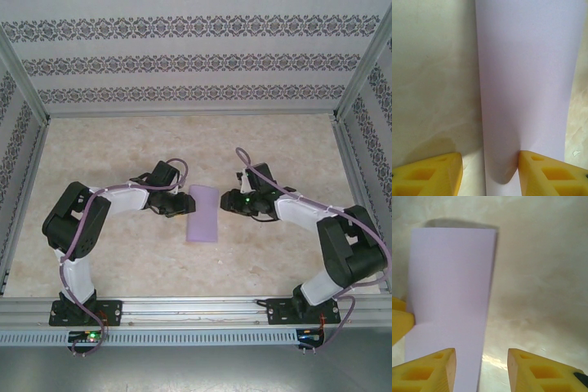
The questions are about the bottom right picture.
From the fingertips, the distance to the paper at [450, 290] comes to nine centimetres.
